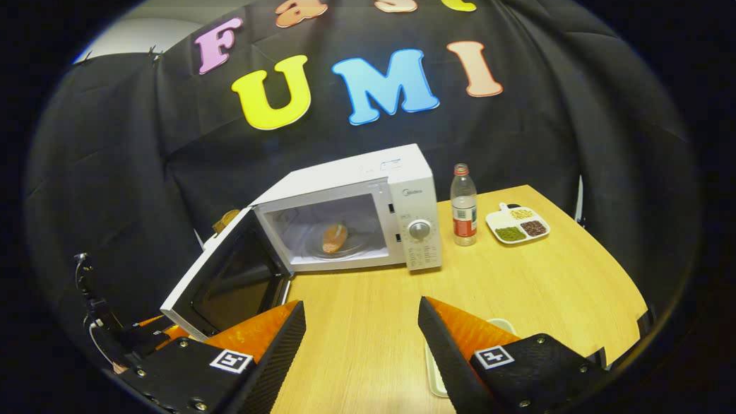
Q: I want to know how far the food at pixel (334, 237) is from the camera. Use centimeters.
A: Maybe 58.0 centimeters.
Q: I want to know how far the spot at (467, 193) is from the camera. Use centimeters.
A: Maybe 45.9 centimeters.
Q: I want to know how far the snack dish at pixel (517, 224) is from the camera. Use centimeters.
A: Maybe 50.3 centimeters.
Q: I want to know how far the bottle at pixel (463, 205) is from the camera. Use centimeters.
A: Maybe 46.9 centimeters.
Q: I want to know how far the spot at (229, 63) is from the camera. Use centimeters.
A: Maybe 57.5 centimeters.
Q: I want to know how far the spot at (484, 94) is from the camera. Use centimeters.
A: Maybe 61.8 centimeters.
